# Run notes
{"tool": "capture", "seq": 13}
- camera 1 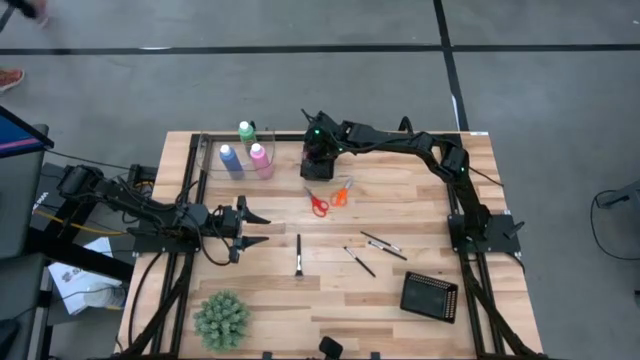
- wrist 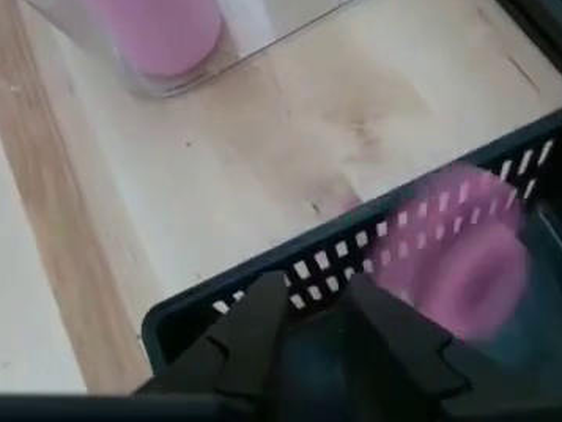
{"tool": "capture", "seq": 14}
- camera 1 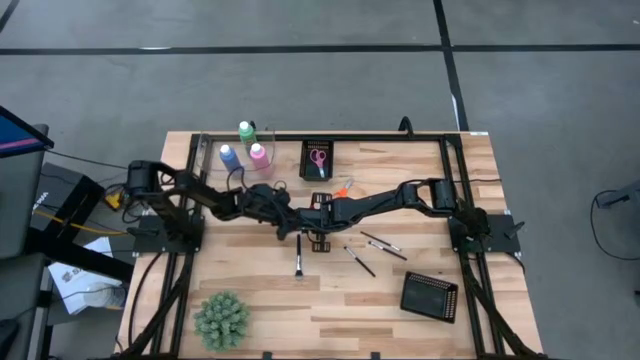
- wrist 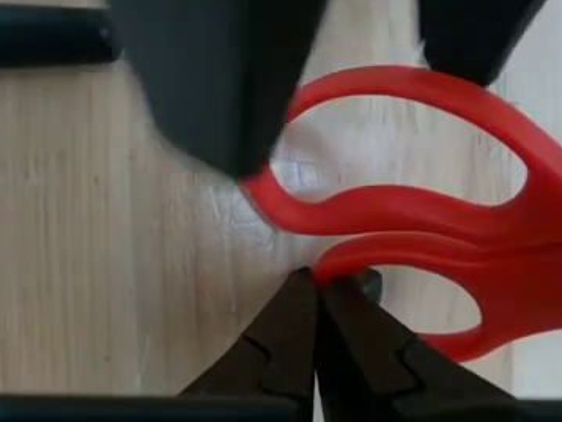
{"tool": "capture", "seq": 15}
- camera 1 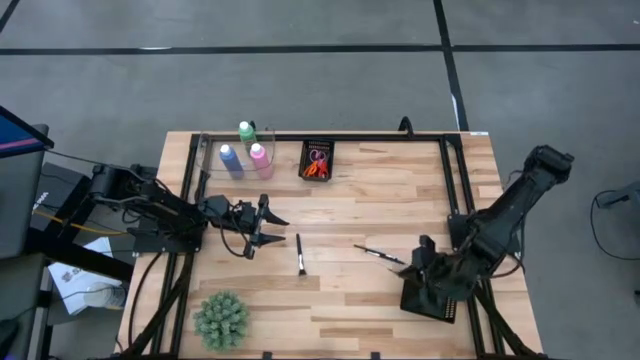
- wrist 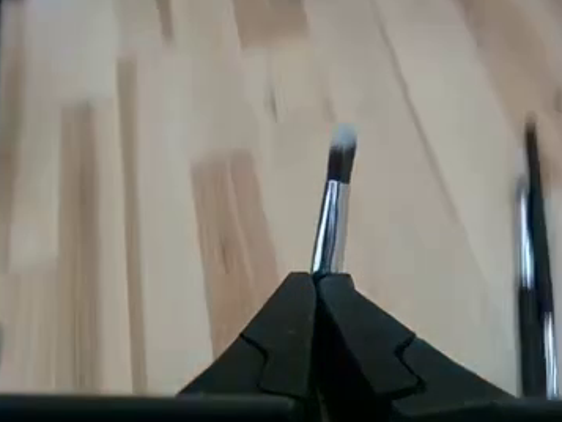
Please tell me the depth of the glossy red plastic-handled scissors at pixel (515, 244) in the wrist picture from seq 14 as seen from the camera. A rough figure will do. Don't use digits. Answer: eight centimetres
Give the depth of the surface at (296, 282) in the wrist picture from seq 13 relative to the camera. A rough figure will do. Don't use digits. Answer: sixteen centimetres
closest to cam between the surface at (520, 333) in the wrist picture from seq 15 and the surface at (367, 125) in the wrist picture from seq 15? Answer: the surface at (520, 333) in the wrist picture from seq 15
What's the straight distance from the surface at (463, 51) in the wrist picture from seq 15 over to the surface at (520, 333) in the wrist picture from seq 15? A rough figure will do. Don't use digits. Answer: sixteen centimetres
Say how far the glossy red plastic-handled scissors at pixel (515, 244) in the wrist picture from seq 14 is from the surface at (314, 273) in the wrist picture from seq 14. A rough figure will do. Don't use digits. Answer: four centimetres
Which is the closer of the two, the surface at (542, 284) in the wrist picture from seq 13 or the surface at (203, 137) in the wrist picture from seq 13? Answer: the surface at (542, 284) in the wrist picture from seq 13
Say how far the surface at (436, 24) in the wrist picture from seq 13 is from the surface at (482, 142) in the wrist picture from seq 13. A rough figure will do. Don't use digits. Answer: six centimetres
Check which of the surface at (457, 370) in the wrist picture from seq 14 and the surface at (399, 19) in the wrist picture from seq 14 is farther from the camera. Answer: the surface at (399, 19) in the wrist picture from seq 14
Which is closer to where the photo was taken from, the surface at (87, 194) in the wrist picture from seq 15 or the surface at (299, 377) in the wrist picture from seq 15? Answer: the surface at (299, 377) in the wrist picture from seq 15
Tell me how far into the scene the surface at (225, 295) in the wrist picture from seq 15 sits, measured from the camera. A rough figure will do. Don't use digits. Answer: twenty-seven centimetres
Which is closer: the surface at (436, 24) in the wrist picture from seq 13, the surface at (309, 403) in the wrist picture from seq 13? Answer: the surface at (309, 403) in the wrist picture from seq 13
